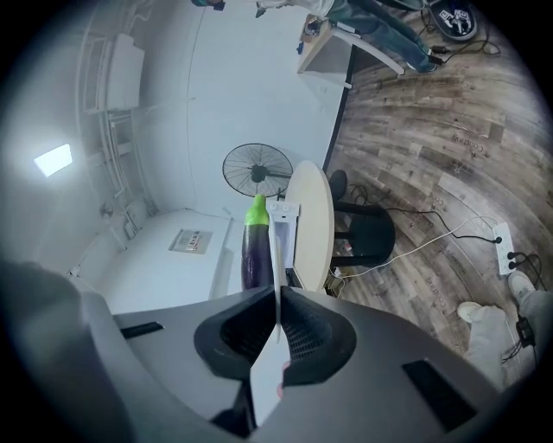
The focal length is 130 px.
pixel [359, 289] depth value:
43.0 in
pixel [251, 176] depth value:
57.1 in
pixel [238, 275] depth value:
61.0 in
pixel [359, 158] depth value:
48.1 in
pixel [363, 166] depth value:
45.9 in
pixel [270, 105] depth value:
53.1 in
